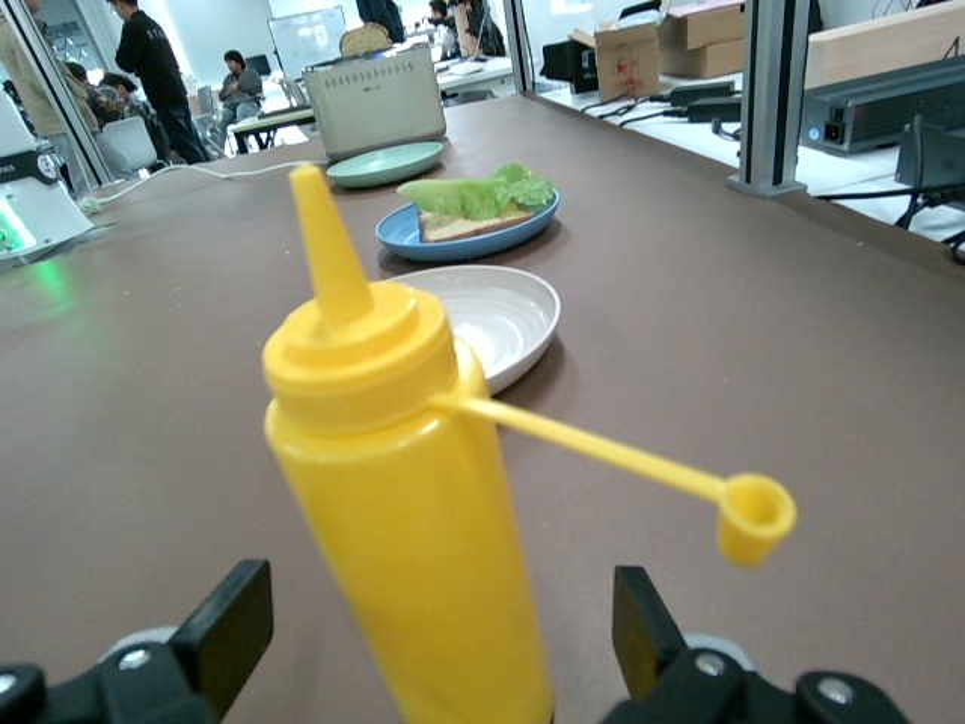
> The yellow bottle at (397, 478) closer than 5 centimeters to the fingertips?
nope
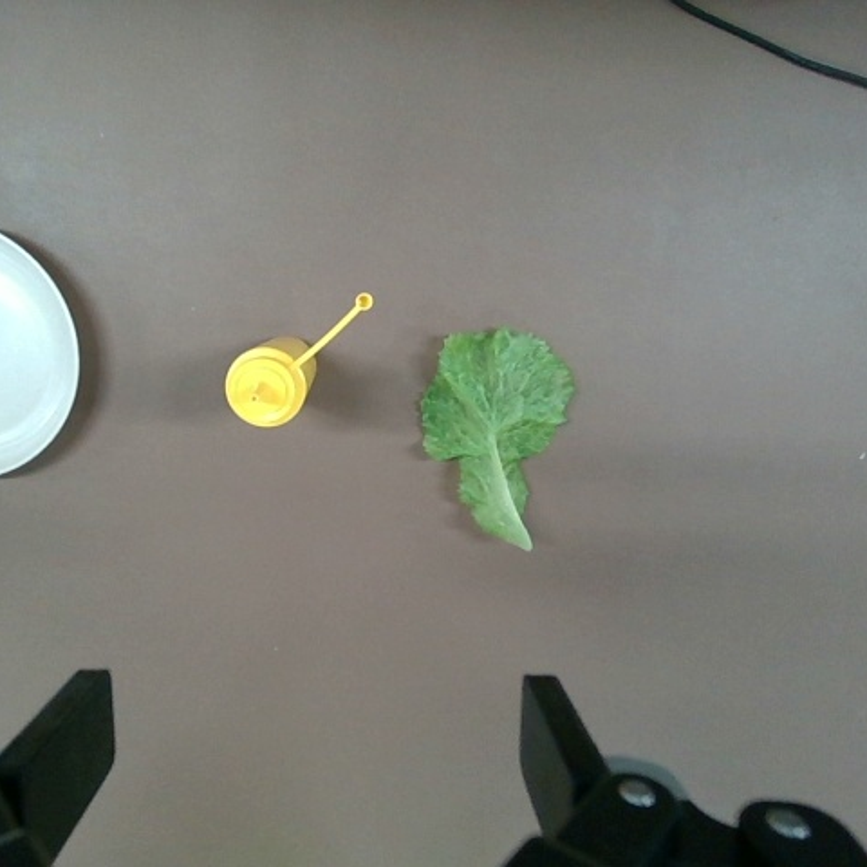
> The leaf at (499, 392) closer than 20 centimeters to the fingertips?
nope
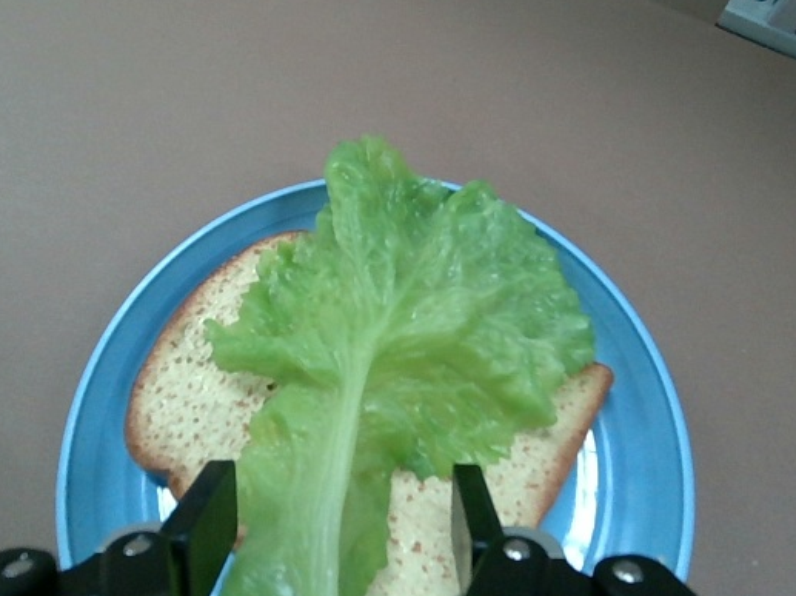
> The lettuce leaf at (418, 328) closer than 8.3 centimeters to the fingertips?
yep
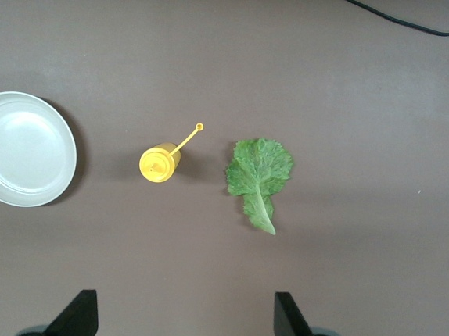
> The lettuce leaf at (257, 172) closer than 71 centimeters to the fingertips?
yep
